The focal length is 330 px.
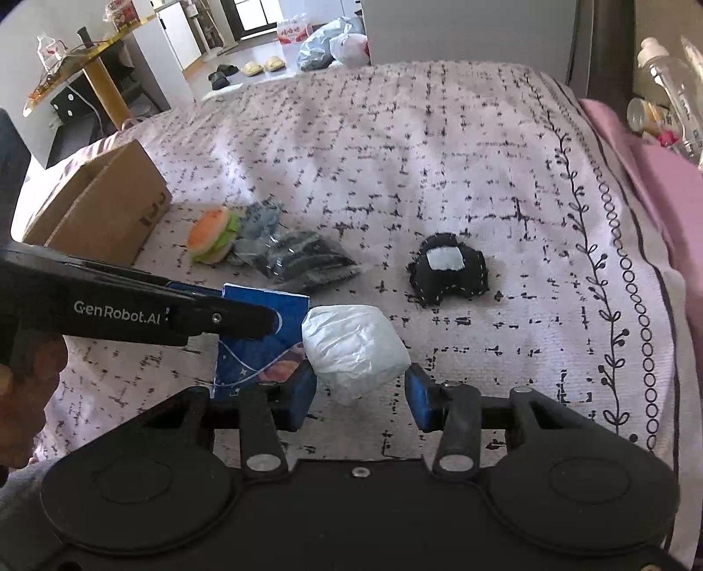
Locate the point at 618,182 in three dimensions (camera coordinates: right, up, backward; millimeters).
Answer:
(263, 109, -245)

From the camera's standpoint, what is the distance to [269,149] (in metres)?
0.372

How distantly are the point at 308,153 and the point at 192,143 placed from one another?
23.6 centimetres

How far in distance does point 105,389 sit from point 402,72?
54.7cm

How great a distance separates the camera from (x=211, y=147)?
0.414 metres

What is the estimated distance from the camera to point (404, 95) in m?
0.381

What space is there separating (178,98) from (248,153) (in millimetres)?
1750

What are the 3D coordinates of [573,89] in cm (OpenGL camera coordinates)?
(96.5, 90.4, -104.5)

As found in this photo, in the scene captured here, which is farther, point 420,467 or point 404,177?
point 404,177

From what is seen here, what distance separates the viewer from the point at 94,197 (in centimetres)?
23.8

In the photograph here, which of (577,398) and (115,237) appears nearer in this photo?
(577,398)

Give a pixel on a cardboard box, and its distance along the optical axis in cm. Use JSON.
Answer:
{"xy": [101, 206], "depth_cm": 24.8}

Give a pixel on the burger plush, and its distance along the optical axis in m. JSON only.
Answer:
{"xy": [213, 234], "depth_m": 0.250}

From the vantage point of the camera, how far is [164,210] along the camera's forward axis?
342 mm

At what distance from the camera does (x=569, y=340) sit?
184mm

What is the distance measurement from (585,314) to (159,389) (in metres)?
0.323

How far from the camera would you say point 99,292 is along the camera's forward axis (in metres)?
0.079

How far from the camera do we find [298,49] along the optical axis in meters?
1.839

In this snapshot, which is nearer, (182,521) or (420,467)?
(182,521)
